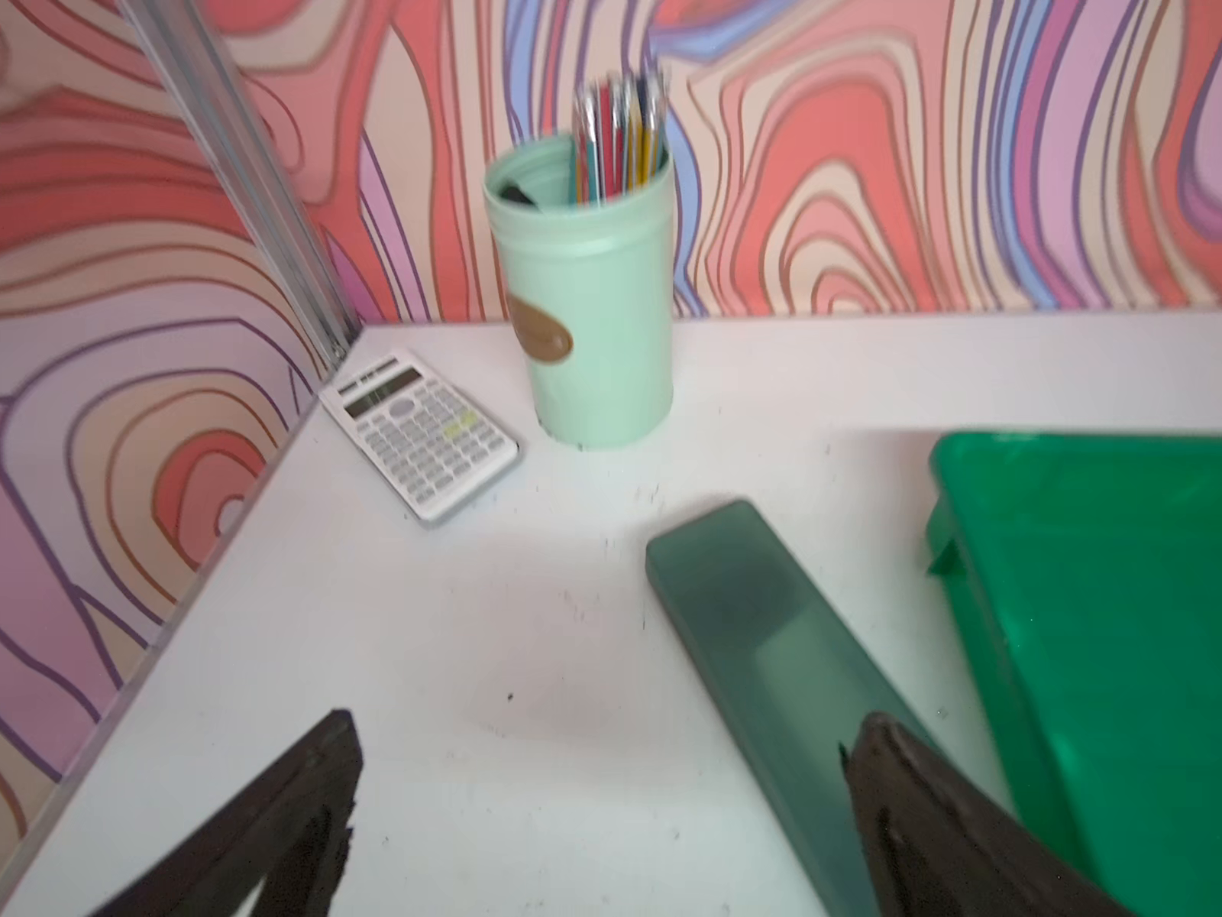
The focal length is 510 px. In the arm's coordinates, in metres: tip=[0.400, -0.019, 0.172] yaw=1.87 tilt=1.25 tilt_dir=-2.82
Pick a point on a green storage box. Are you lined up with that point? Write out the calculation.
Green storage box: pixel (1131, 565)
Spot straight below the gripper: (634, 877)
Offset right in the picture ≈ 0.260 m
Offset up in the picture ≈ 0.113 m
Picture right, in the arm's axes = (cos(yaw), sin(yaw)) = (cos(1.87), sin(1.87)) = (-0.295, 0.956)
Picture up, in the arm's axes = (-sin(yaw), cos(yaw)) = (-0.956, -0.295)
Move = offset right × picture right + offset up × picture up = 0.260 × (-0.295, 0.956) + 0.113 × (-0.956, -0.295) = (-0.185, 0.215) m
Goal = tip + move = (0.400, -0.019) + (-0.185, 0.215) = (0.215, 0.196) m
Length of the move = √((-0.185)² + 0.215²) = 0.284 m
Lined up (within 0.02 m)? 0.284 ≥ 0.02, so no
